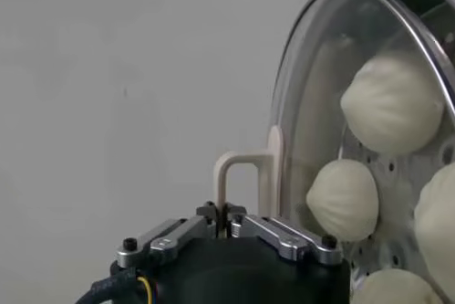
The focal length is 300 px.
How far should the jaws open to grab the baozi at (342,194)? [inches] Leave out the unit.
2.5
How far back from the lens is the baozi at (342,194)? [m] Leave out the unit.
0.266
